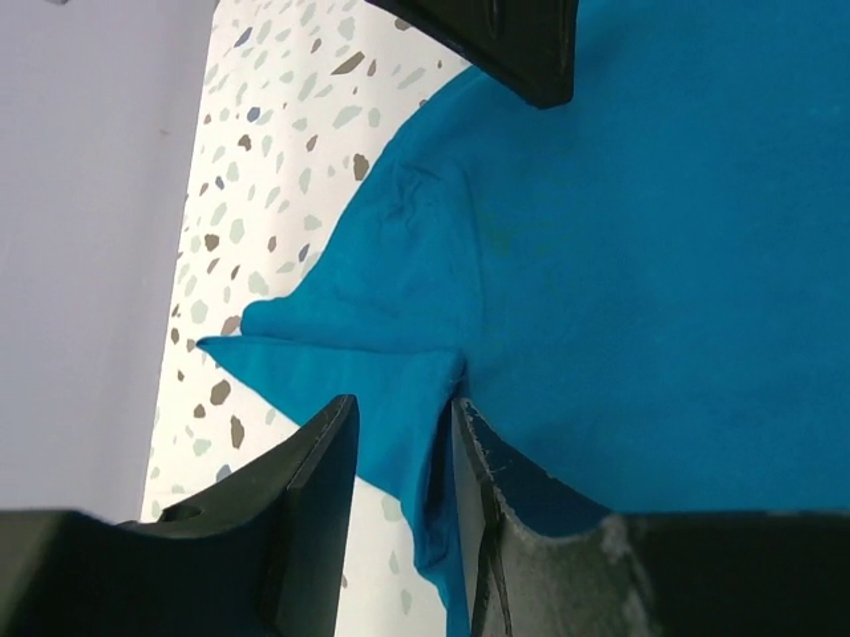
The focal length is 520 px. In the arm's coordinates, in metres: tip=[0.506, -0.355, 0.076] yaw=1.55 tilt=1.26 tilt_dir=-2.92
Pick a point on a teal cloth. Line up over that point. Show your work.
Teal cloth: at (615, 266)
Spot straight below the gripper: (504, 429)
Error right in the image: about 0.048 m
Error up in the image: about 0.053 m
Image right, in the arm's axes = (cos(yaw), sin(yaw)) = (cos(1.55), sin(1.55)) = (0.021, 1.000)
Image up, in the arm's axes = (-sin(yaw), cos(yaw)) = (-1.000, 0.021)
Move = error right * image right + error up * image up = 0.048 * (0.021, 1.000) + 0.053 * (-1.000, 0.021) = (-0.052, 0.049) m
New position = tip + move = (0.506, -0.355) + (-0.052, 0.049) = (0.454, -0.306) m
Length of the move = sqrt((-0.052)^2 + 0.049^2) = 0.071 m
Lined up before moving (within 0.02 m)? 0.071 >= 0.02, so no
